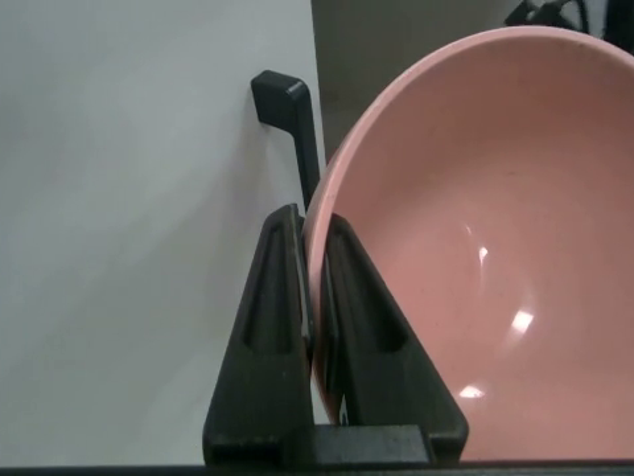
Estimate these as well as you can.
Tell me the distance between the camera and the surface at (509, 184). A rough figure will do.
15cm
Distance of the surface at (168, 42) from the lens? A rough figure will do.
12cm
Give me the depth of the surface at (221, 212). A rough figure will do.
17cm
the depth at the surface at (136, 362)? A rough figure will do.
16cm
